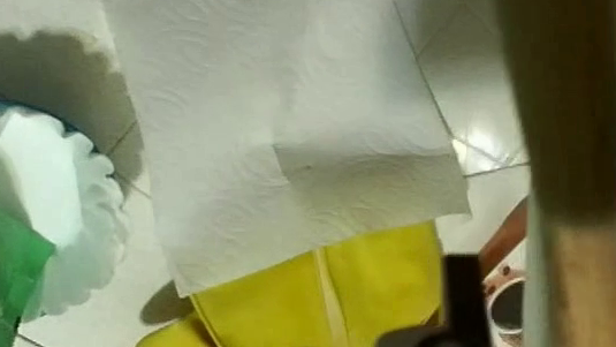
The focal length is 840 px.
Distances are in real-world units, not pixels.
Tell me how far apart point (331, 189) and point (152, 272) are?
0.119 meters

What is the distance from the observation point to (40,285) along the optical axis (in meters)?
0.464

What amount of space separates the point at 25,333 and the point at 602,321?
1.441 ft

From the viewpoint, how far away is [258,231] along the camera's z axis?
50.4cm

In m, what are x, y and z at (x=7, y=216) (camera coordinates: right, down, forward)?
(-0.153, 0.023, 0.460)

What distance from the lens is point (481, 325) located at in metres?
0.134

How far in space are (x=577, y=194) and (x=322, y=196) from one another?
1.266 feet

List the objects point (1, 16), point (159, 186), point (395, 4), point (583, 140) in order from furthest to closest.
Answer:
point (395, 4) → point (159, 186) → point (1, 16) → point (583, 140)

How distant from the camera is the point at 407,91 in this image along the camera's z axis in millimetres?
538

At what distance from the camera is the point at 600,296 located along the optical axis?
0.422ft

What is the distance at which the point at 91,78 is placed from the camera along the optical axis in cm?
48.1

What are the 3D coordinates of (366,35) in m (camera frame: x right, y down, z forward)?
(0.037, -0.084, 0.521)

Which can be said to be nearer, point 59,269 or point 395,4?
point 59,269

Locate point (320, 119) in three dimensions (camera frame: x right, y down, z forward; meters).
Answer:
(0.009, -0.033, 0.524)

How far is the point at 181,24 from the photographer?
47.6 cm

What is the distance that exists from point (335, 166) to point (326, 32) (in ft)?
0.263

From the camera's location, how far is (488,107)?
0.564 meters

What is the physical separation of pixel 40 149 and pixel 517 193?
31.6 cm

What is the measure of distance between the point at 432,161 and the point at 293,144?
92 millimetres

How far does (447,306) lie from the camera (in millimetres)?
141

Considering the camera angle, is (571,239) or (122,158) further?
(122,158)

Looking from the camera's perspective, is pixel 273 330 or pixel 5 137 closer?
pixel 5 137

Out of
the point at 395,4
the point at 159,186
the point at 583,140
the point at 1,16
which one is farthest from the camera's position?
the point at 395,4
